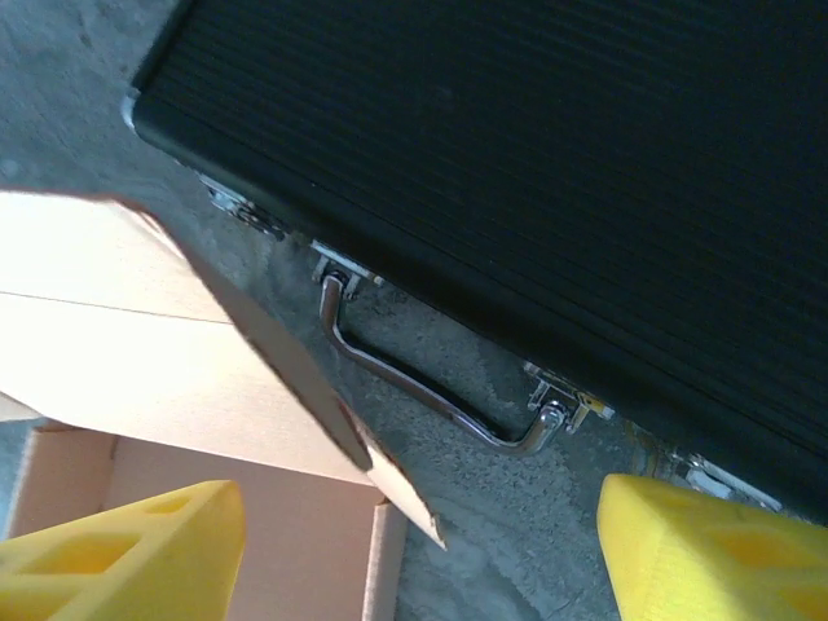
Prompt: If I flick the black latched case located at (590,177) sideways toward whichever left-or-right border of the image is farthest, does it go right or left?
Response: Left

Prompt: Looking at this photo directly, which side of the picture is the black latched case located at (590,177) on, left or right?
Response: Right

